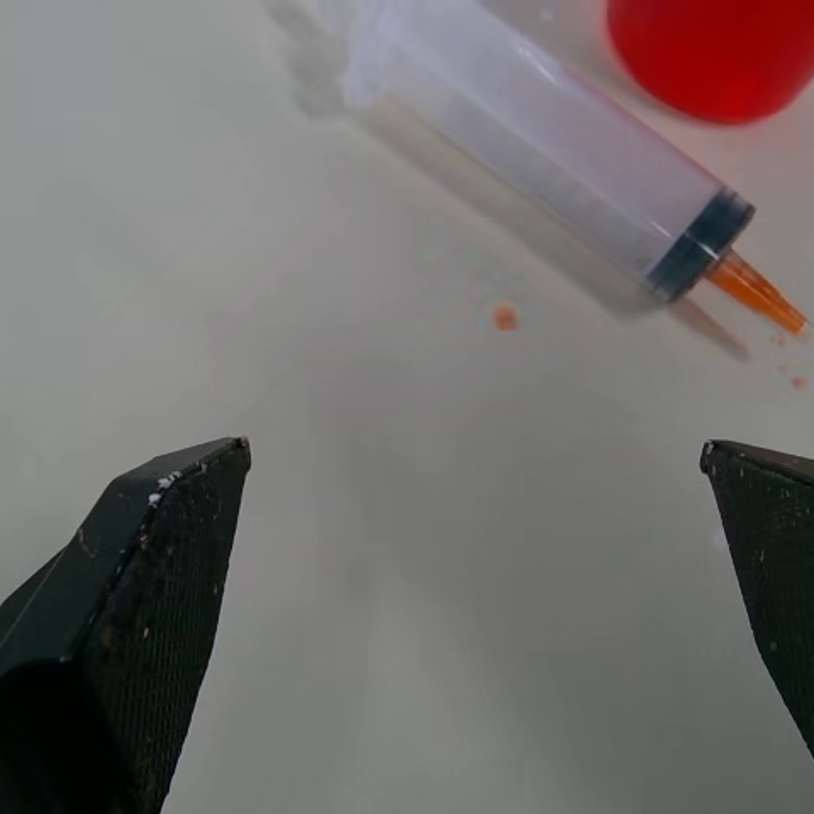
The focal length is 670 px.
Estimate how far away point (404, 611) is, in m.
0.14
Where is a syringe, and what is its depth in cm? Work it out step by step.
Pixel: (496, 94)
Edge pixels: (553, 212), (619, 107)
Size in the image = sqrt((619 - 553)^2 + (212 - 107)^2) = 124 px
Real size: about 3.6 cm
Distance from the camera = focal length * real size / size in the image = 670 * 3.6 / 124 = 19.5 cm
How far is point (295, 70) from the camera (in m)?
0.20
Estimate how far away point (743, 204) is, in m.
0.19
